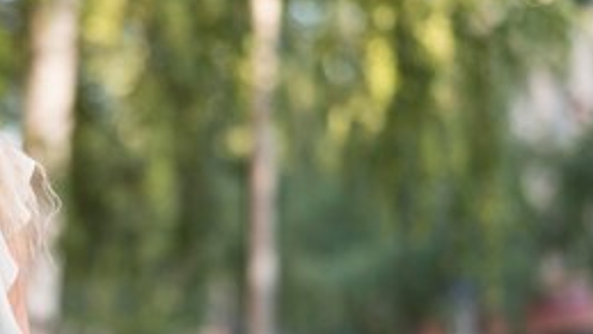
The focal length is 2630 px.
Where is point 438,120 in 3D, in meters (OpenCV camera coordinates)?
(0.92, -0.30, 17.14)

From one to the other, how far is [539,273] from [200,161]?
3614cm

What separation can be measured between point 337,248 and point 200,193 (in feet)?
125

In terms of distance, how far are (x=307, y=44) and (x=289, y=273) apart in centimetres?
2570

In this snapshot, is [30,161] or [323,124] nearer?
[30,161]

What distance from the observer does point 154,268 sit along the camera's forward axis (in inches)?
836

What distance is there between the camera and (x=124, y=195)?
20626mm

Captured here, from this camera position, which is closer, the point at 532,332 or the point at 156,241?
the point at 156,241

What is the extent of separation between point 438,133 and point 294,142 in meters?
4.21

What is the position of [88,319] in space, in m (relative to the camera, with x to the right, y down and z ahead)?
(-2.64, 1.93, 33.30)

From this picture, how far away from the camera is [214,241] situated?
2147cm

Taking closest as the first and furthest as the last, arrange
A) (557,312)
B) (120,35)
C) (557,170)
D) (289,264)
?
(120,35) < (557,170) < (289,264) < (557,312)

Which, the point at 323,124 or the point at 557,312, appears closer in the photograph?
the point at 323,124

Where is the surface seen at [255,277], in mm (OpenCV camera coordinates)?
(-327, 880, 20859)

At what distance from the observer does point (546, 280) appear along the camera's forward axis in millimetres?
57051

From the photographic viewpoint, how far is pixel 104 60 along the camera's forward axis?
20194 mm

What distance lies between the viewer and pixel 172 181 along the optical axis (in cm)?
2033

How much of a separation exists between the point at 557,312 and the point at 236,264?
35.5 m

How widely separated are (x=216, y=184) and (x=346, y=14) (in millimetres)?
2879

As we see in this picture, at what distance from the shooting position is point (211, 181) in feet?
67.8

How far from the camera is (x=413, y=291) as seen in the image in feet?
185

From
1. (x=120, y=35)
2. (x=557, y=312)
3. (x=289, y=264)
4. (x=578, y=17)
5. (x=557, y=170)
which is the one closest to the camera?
(x=578, y=17)

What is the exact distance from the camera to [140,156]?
20528 mm
